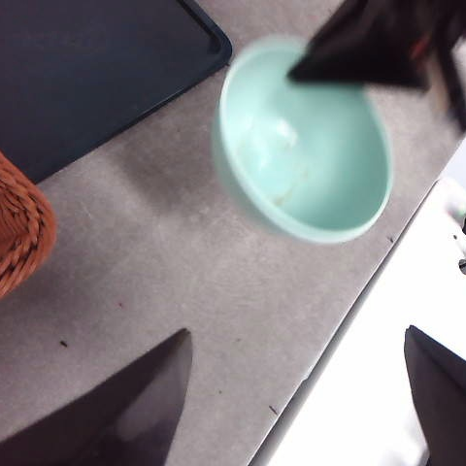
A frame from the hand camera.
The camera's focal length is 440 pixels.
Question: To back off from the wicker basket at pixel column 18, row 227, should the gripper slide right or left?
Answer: right

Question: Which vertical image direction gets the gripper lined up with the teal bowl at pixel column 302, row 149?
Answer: up

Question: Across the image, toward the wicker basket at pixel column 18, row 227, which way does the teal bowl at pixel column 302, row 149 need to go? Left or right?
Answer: left

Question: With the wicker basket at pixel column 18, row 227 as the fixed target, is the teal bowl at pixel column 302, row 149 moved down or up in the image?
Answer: down

